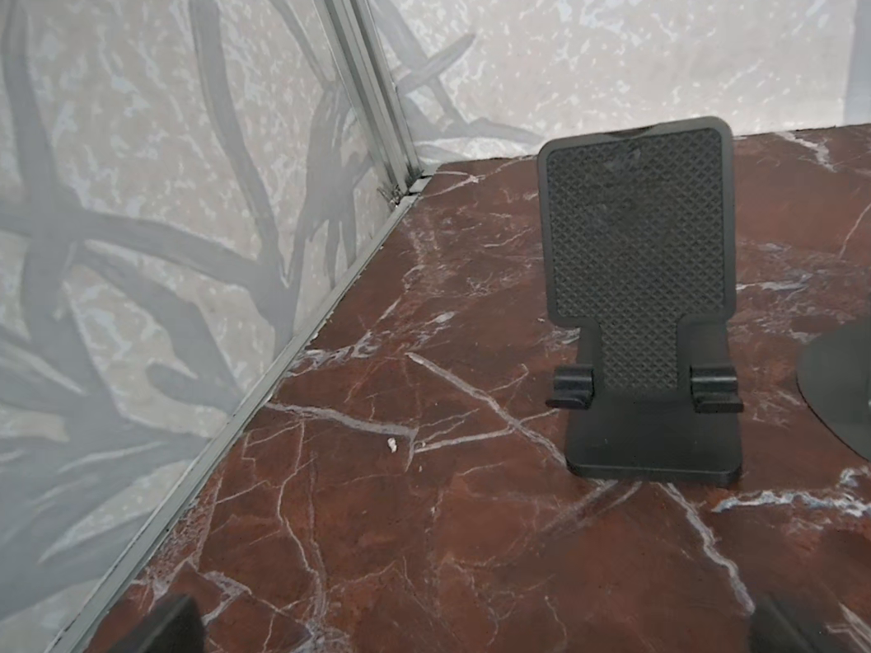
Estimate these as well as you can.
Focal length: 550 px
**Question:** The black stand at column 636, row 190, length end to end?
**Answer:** 13 cm.

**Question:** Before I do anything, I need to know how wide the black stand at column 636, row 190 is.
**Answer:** 7 cm.

